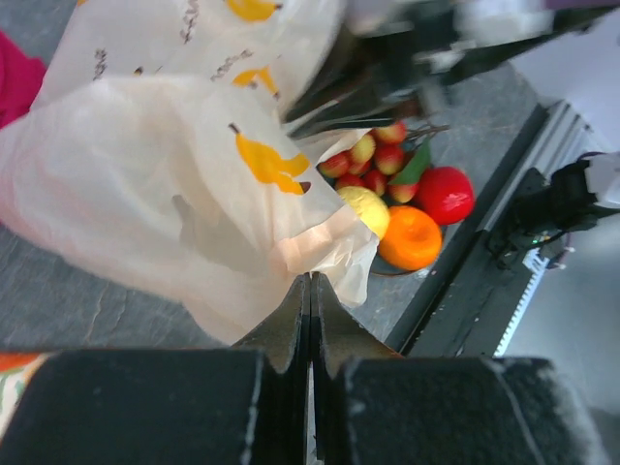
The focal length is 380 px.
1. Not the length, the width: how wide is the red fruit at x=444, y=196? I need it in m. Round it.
Roughly 0.08 meters
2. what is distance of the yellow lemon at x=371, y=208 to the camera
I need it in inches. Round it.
Roughly 17 inches
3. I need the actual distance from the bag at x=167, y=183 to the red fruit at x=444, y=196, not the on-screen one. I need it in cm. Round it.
Roughly 37 centimeters
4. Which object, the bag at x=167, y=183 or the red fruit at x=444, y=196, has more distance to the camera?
The red fruit
